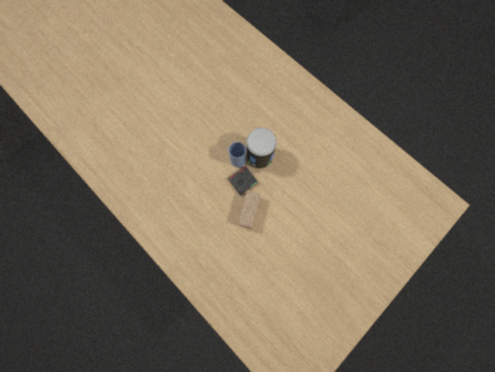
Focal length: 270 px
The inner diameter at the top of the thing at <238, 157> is 4 cm.
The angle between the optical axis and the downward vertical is 14 degrees.
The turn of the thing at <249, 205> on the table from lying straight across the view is 76 degrees.
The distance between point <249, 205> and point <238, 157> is 15 cm.
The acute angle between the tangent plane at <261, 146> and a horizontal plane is 0 degrees.
